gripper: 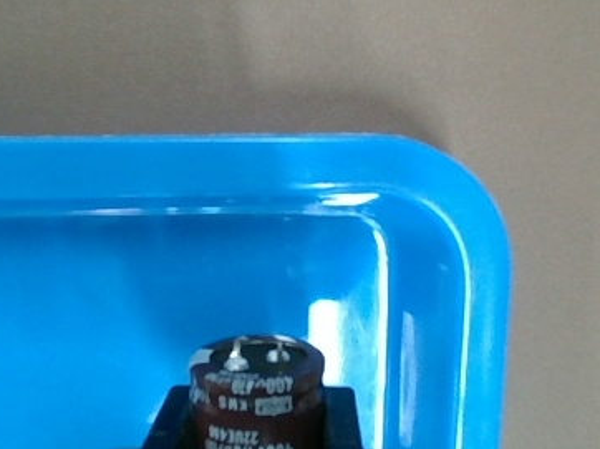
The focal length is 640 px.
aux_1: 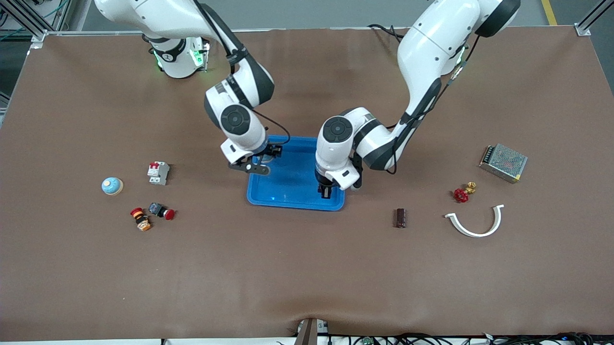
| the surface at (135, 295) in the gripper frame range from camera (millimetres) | 183 |
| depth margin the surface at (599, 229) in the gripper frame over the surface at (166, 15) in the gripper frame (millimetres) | 27 |
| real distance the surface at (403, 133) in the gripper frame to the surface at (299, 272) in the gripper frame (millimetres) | 50 |
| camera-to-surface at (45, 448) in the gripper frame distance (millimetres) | 190 |
